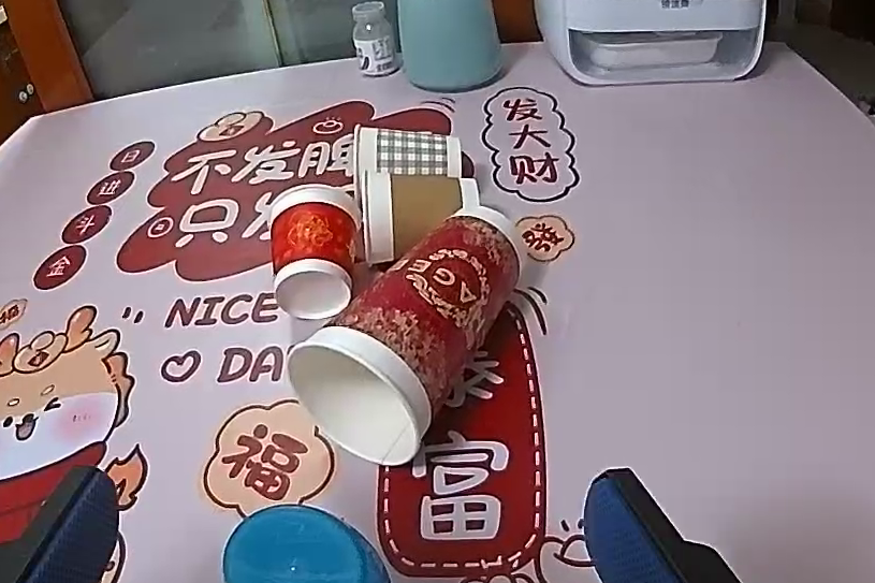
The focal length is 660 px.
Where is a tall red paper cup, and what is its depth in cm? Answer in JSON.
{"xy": [373, 350], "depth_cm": 33.3}
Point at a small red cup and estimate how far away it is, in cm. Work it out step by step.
Location: (312, 230)
Endpoints: (272, 252), (352, 252)
Size in the image = 352 - 272 = 80 px
True size ≈ 5.7 cm
Depth = focal length · true size / size in the image = 660 · 5.7 / 80 = 47.0 cm
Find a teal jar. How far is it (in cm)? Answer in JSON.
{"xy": [450, 41], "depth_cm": 67.8}
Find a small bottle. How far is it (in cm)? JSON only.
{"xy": [373, 35], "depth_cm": 75.6}
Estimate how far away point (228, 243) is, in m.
0.58
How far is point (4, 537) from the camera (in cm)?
38.0
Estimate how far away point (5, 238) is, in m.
0.67
